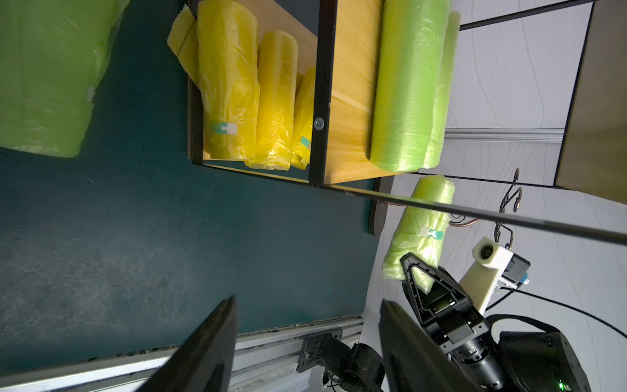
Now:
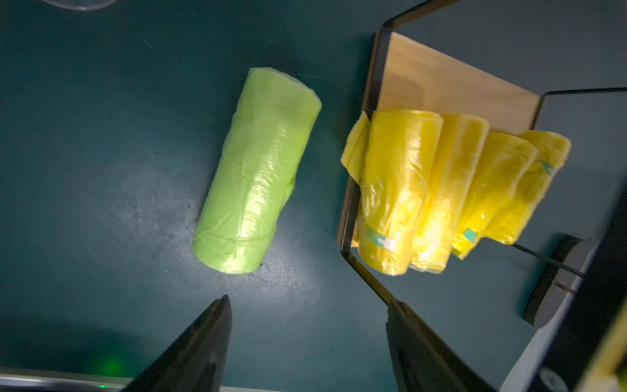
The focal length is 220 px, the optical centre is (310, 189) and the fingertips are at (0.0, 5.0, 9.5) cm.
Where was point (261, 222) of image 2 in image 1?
[60, 79]
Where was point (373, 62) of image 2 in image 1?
out of view
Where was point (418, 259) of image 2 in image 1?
[267, 158]
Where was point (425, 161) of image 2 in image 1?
[245, 48]
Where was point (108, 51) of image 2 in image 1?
out of view
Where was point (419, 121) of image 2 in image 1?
[232, 4]
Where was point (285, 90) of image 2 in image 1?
out of view
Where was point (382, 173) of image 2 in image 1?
[211, 59]
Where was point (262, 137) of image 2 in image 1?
out of view
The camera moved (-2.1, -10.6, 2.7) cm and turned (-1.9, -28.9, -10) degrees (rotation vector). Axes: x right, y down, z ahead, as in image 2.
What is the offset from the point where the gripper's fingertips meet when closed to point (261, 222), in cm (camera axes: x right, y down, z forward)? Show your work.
Same point in image 1: (60, 79)
Lens distortion: small
Without the rotation = (60, 79) rotated by (1.9, 28.9, 10) degrees = (244, 81)
Shift in y = 81 - 222 = -141 px
Pixels from centre = 81 - 189 = -108 px
Depth = (focal length × move down - pixels from centre × move ahead) / shift = (220 × (-10.6) - (-108) × 2.7) / (-141) = (-2332 - (-291.6)) / (-141) = -2040.4 / (-141) = 14.5 cm
Right of the camera = (x - centre x) × depth / focal length = (261 - 310) × 14.5 / 220 = -3.2 cm
Down from the camera = (y - centre y) × depth / focal length = (222 - 189) × 14.5 / 220 = 2.2 cm
From the fingertips = (right, down, depth) - fingertips = (-3.2, 2.2, 14.5) - (0.0, 5.0, 9.5) = (-3.2, -2.8, 5.0) cm
Would closing now pinch that exact spot? no
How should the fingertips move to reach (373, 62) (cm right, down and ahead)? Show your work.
Same point in image 1: out of view, so can't triangulate
Depth by eye ≈ 19.4 cm
Right of the camera ≈ 5.6 cm
Down from the camera ≈ -10.5 cm
From the fingertips = (right, down, depth) - fingertips = (5.6, -10.5, 19.4) - (0.0, 5.0, 9.5) = (5.6, -15.5, 9.9) cm
Would closing now pinch that exact spot? no
